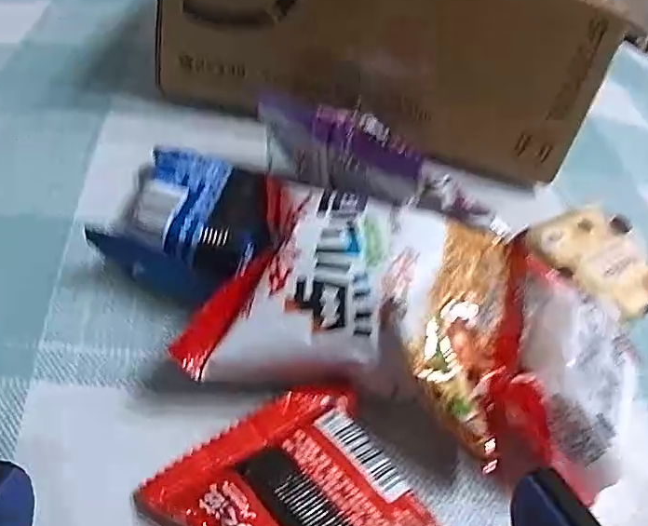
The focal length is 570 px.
Operator: Depth estimate for the surface at column 498, row 498, please.
Robot: The camera sees the surface at column 498, row 498 at a depth of 18.9 centimeters.
Operator: What's the distance from my viewpoint to the surface at column 330, row 509?
Robot: The camera is separated from the surface at column 330, row 509 by 15.6 centimeters.
Operator: Who's farther from the camera here, the surface at column 398, row 343 or the surface at column 614, row 80?
Robot: Comparing the surface at column 398, row 343 with the surface at column 614, row 80, the object at greater depth is the surface at column 614, row 80.
Operator: I want to know how far the surface at column 235, row 443 is from the surface at column 330, row 509.
Robot: The surface at column 235, row 443 and the surface at column 330, row 509 are 3.6 centimeters apart.
